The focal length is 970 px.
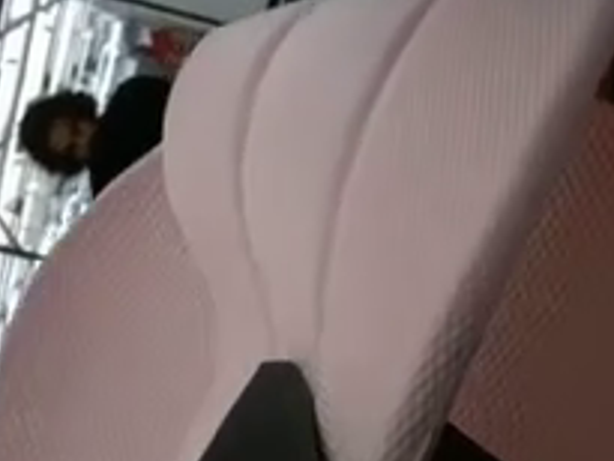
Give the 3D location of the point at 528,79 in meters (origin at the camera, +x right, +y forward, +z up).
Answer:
(0.021, 0.093, 0.014)

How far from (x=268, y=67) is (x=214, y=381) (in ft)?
0.16

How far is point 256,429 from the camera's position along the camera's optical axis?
0.09m

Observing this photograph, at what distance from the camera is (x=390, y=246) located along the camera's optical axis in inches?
3.83

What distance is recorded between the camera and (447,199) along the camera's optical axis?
0.303 ft

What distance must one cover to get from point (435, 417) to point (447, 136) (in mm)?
29

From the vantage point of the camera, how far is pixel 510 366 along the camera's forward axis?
5.59 inches

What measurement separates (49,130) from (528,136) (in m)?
2.83

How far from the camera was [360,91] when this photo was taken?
0.12 m

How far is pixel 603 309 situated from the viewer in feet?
0.46

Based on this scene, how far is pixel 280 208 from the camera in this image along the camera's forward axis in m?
0.12

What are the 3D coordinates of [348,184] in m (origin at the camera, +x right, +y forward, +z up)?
(0.004, 0.109, 0.005)

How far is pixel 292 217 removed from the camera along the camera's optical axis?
12.0 cm

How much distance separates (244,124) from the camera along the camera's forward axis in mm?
143

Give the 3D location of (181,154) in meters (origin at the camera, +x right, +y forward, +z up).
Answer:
(-0.021, 0.158, 0.012)

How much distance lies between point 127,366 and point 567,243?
71 millimetres

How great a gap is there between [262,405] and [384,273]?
1.8cm

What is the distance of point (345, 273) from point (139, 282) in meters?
0.07
